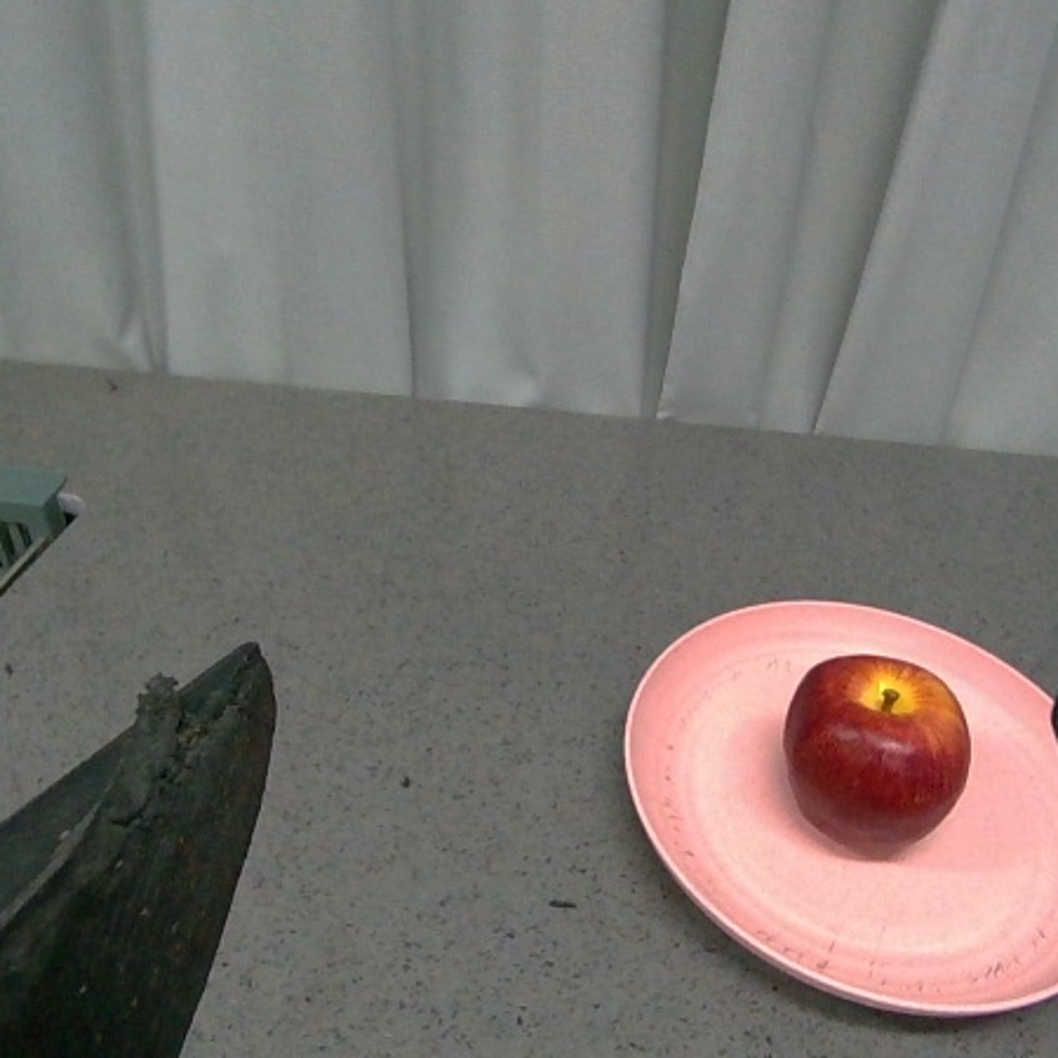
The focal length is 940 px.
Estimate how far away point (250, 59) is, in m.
0.650
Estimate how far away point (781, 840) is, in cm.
42.2
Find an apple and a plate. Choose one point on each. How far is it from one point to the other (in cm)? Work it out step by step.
Apple: pixel (878, 727), depth ~ 38.8 cm
Plate: pixel (976, 922), depth ~ 39.4 cm
Offset across the image ~ 9.6 cm
Depth offset = 39.4 - 38.8 = 0.6 cm
Straight-line distance = sqrt(offset across the image**2 + depth offset**2) = sqrt(9.6**2 + 0.6**2) = 9.6 cm
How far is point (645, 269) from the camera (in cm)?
70.3
